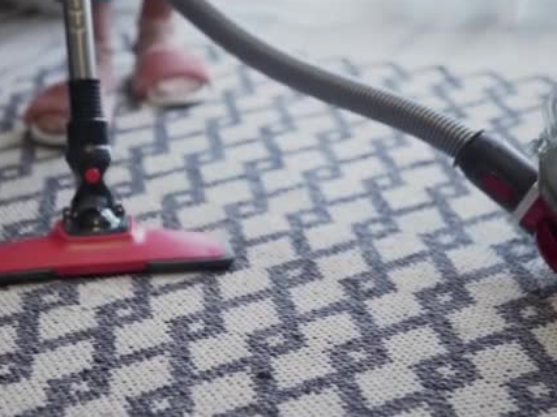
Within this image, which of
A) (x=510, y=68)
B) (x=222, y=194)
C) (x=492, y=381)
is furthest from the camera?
(x=510, y=68)

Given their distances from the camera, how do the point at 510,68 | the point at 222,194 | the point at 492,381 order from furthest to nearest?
the point at 510,68 → the point at 222,194 → the point at 492,381

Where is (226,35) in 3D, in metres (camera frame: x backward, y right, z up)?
(-1.30, -0.07, 0.24)

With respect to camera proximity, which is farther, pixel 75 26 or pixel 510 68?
pixel 510 68

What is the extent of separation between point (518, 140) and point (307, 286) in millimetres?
528

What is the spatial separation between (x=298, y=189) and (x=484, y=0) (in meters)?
0.88

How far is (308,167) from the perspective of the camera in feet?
4.50

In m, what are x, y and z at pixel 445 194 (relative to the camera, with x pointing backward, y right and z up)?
(-1.29, 0.22, 0.02)

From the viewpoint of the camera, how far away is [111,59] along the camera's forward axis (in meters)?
1.61

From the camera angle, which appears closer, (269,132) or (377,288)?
(377,288)

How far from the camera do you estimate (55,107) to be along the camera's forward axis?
1434 millimetres

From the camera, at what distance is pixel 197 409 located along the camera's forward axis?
34.2 inches

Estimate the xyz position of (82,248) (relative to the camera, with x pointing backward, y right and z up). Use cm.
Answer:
(-106, -22, -4)

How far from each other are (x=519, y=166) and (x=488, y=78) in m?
0.65

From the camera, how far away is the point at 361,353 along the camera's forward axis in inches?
37.6

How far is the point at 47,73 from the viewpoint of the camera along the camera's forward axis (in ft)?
5.68

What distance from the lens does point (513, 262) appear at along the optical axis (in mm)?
1134

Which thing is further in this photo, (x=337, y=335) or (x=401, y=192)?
(x=401, y=192)

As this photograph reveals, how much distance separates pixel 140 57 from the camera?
1.65 m

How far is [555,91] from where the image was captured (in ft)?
3.42

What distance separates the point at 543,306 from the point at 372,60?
841 millimetres

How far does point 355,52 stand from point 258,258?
32.0 inches

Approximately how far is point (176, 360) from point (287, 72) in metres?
0.47
